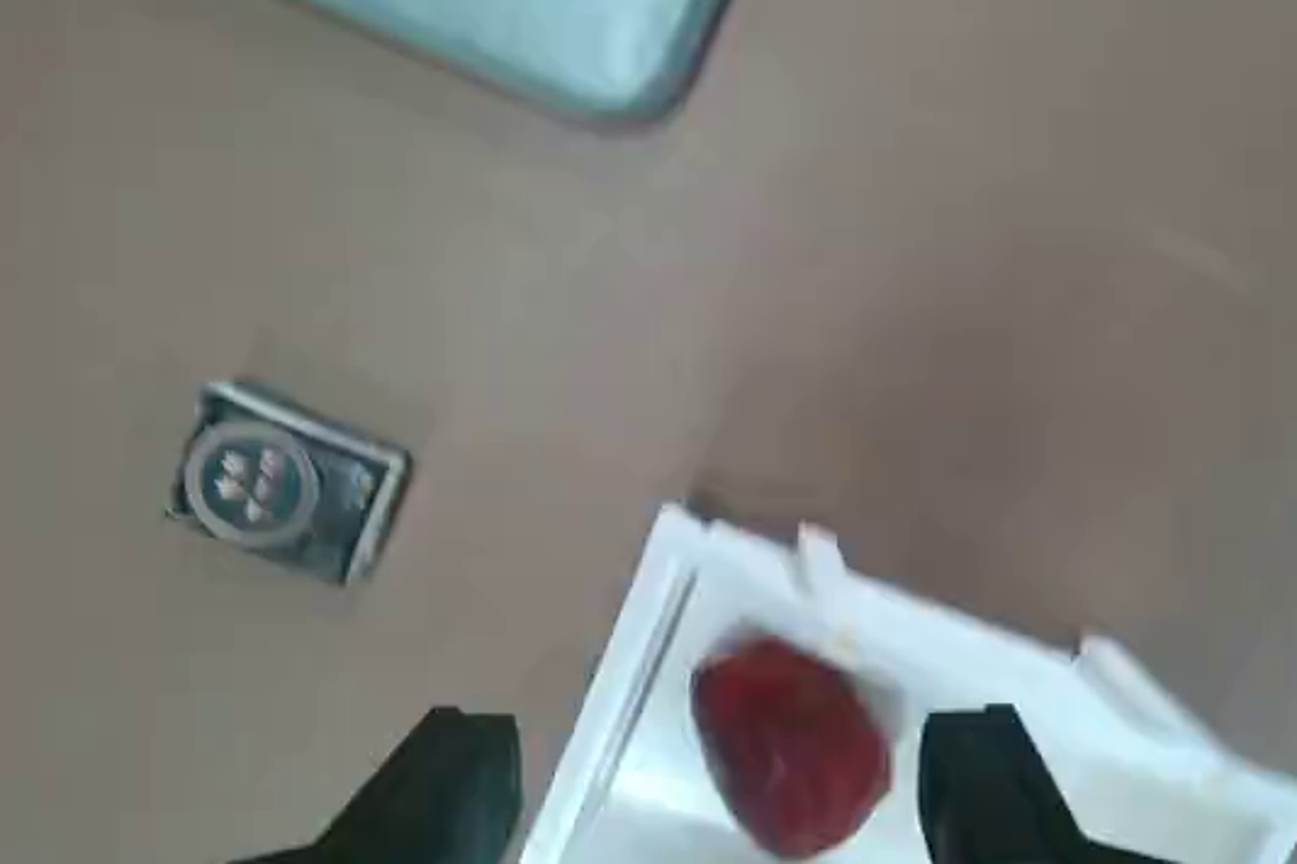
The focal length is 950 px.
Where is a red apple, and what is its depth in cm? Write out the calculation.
Location: (794, 743)
Edge pixels: (732, 649), (848, 838)
Apparent size = sqrt((848 - 732)^2 + (838 - 649)^2) = 222 px
True size ≈ 8.0 cm
Depth = focal length * true size / apparent size = 950 * 8.0 / 222 = 34.2 cm
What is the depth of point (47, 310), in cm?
36.0
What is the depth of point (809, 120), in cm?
36.7
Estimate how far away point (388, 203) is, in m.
0.362
